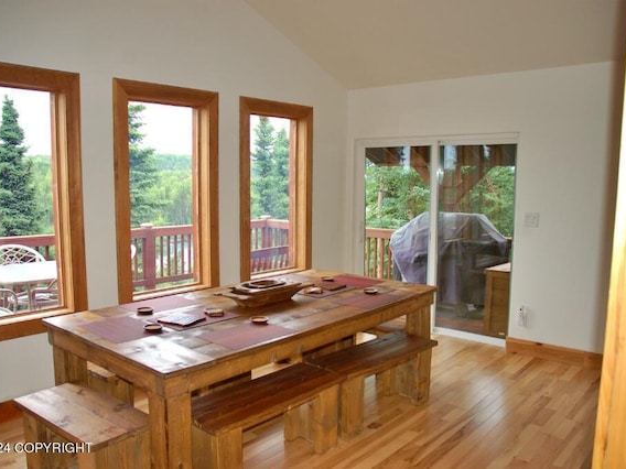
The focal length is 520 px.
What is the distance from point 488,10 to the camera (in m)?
3.59

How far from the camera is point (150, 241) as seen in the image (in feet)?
12.9

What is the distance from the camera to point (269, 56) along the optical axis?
452 centimetres

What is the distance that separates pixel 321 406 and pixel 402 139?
3105mm

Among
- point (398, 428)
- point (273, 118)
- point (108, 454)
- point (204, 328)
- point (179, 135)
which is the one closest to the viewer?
point (108, 454)

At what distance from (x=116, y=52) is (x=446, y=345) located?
11.7 feet

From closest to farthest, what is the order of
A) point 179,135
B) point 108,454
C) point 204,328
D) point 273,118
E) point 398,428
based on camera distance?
point 108,454 → point 204,328 → point 398,428 → point 179,135 → point 273,118

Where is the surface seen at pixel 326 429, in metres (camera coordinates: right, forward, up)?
(0.07, 2.76, -1.05)

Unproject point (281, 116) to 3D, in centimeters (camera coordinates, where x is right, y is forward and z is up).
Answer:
(-29, 473, 109)

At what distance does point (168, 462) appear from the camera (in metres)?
2.05

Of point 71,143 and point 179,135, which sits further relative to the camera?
point 179,135

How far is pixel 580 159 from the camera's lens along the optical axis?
4001 mm

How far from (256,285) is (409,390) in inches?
51.1

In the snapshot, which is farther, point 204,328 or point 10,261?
point 10,261

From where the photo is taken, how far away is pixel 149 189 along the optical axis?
3.86 meters

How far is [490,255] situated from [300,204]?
184cm

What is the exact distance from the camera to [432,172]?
16.1 feet

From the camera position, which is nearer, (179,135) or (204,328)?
(204,328)

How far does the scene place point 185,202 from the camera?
412 cm

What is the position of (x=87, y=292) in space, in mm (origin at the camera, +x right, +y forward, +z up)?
(-1505, 3469, -387)

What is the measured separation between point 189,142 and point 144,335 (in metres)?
2.12

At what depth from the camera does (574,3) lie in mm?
3336

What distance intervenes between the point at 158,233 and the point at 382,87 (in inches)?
103
